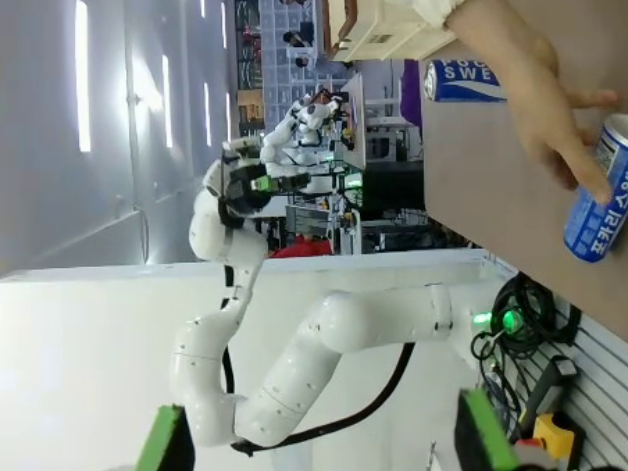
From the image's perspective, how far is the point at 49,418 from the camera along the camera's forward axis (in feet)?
6.047

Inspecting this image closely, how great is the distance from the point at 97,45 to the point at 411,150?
9.245ft

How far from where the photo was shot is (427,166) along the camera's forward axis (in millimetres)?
1068

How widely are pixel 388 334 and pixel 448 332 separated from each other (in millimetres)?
116

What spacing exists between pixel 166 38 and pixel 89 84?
1.642m

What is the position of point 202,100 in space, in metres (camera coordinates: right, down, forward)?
(-1.197, -1.464, 5.192)

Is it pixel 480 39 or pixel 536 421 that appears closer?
pixel 480 39

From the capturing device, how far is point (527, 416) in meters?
0.756

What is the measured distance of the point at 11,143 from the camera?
2.062m

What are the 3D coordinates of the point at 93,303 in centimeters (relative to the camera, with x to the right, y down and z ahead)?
(-83.9, 25.8, 177.2)

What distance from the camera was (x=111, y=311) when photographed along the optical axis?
5.835 ft

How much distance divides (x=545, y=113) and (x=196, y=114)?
199.67 inches

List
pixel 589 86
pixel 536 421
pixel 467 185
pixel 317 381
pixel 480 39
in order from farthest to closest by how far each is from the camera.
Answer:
pixel 317 381 → pixel 467 185 → pixel 536 421 → pixel 589 86 → pixel 480 39

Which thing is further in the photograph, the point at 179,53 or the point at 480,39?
the point at 179,53

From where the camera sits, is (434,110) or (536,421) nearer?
(536,421)

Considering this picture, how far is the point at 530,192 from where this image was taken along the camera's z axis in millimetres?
603

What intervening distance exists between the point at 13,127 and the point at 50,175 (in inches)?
15.71

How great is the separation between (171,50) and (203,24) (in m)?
0.941

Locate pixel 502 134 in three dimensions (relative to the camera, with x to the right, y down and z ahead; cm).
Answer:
(26.8, -14.4, 67.0)

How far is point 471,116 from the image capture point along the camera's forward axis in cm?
78.3

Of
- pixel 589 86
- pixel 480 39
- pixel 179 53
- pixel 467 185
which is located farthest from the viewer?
pixel 179 53

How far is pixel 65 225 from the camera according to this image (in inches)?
100.69

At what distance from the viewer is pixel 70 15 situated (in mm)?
2562
